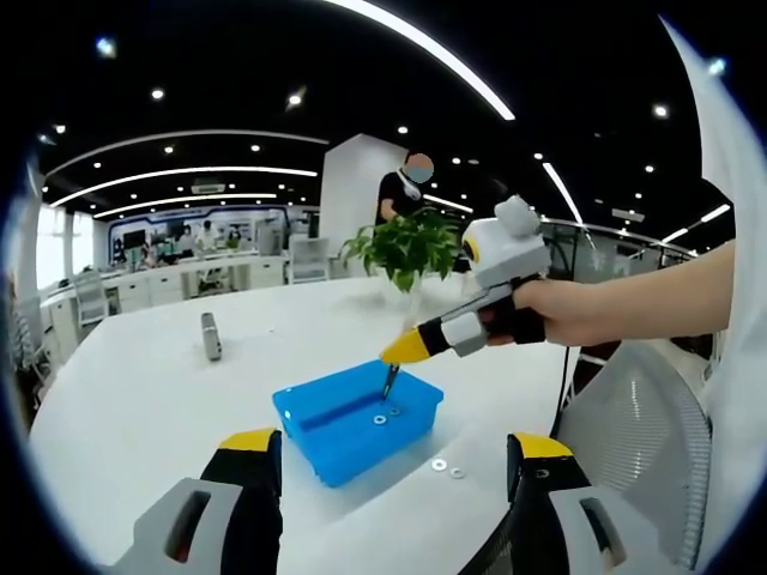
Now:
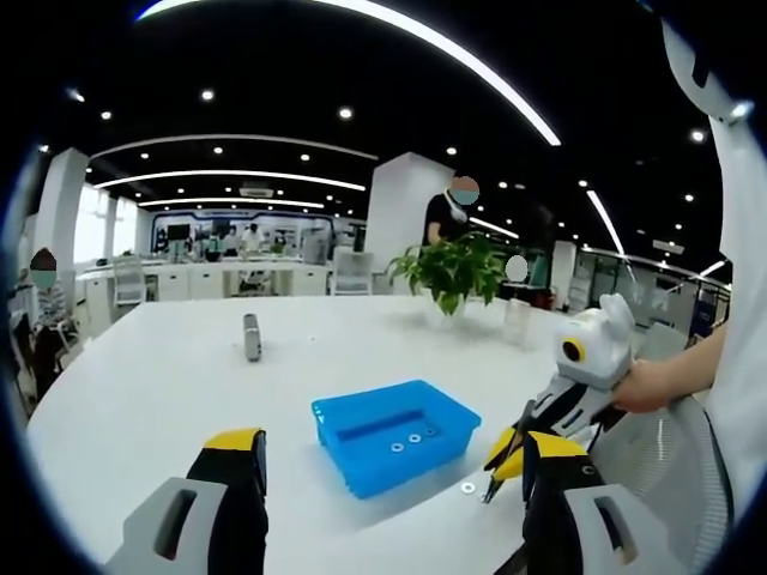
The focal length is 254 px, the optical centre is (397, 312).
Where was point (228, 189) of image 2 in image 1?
[180, 189]
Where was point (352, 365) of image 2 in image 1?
[312, 353]
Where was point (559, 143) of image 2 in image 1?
[513, 117]
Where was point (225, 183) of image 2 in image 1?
[177, 183]
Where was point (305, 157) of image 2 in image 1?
[255, 148]
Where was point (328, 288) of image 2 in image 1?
[286, 277]
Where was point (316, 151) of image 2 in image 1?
[267, 140]
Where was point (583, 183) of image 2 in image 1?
[538, 156]
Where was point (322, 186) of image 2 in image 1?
[274, 175]
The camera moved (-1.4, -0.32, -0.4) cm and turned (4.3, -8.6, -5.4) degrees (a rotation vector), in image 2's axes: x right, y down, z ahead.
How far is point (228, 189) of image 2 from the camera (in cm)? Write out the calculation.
Same point in image 1: (180, 189)
Lens distortion: too large to triangulate
Estimated depth ≈ 415.8 cm
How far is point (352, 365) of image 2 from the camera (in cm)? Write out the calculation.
Same point in image 1: (312, 353)
Lens distortion: small
Without the rotation = (312, 353) rotated by (-4.3, 8.6, 5.4) degrees = (348, 365)
Shift in x = 348 - 352 = -4 px, too small to triangulate
Estimated depth ≈ 49.7 cm
